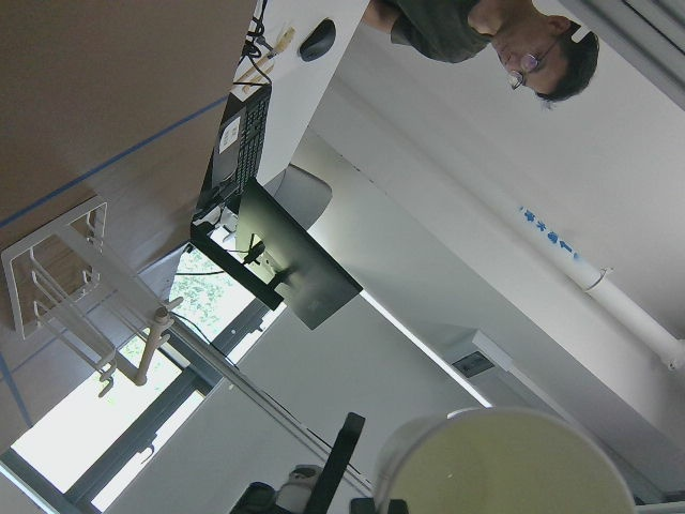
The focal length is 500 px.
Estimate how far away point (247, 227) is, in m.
1.15
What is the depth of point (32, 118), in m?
0.43
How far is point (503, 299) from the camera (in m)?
2.37
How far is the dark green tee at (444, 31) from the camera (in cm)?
153.0
